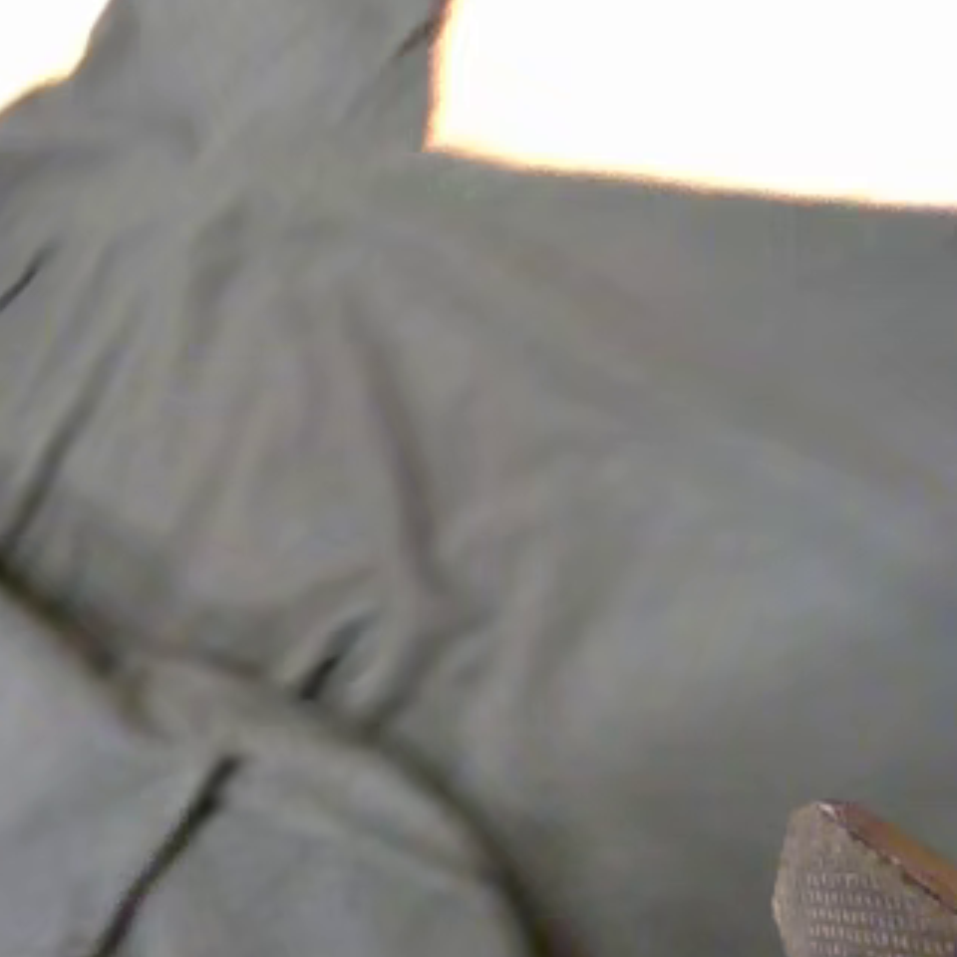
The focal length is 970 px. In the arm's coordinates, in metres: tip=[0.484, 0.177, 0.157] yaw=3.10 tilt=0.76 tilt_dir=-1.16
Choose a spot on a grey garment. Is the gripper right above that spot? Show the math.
Grey garment: pixel (435, 524)
Spot straight below the gripper: (632, 780)
Offset right in the picture ≈ -0.052 m
Offset up in the picture ≈ 0.071 m
Picture right, in the arm's axes = (cos(yaw), sin(yaw)) = (cos(3.10), sin(3.10)) = (-0.999, 0.042)
Picture up, in the arm's axes = (-sin(yaw), cos(yaw)) = (-0.042, -0.999)
Move = offset right × picture right + offset up × picture up = -0.052 × (-0.999, 0.042) + 0.071 × (-0.042, -0.999) = (0.049, -0.073) m
New position = tip + move = (0.484, 0.177) + (0.049, -0.073) = (0.533, 0.104) m
Distance to move = √(0.049² + (-0.073)²) = 0.088 m
Lined up (within 0.02 m)? 0.088 ≥ 0.02, so no
